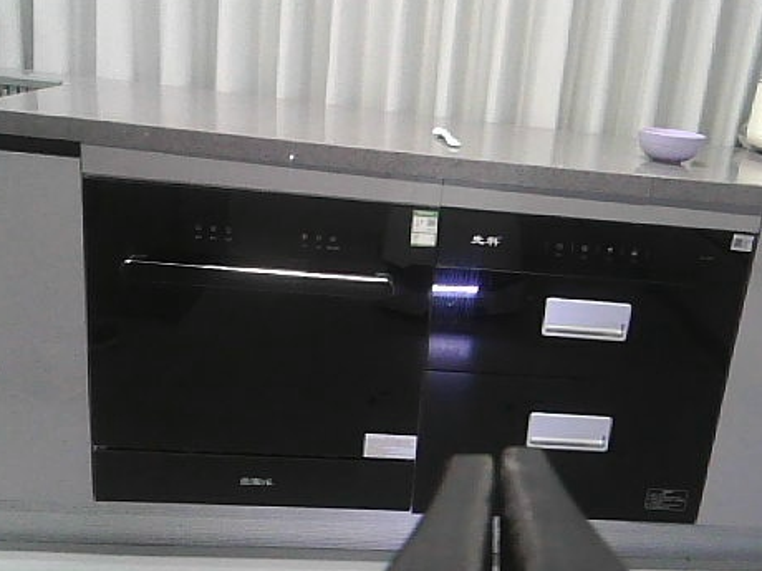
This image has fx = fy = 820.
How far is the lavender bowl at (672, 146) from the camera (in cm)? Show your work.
Actual size ~ 11.6 cm
Opposite edges: (640, 143), (701, 150)
Apparent size = sqrt((701 - 640)**2 + (150 - 143)**2) = 61 px
Distance = focal length * actual size / apparent size = 820 * 11.6 / 61 = 155.9 cm
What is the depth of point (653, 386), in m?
1.573
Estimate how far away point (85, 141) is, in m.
1.308
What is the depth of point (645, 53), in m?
1.976
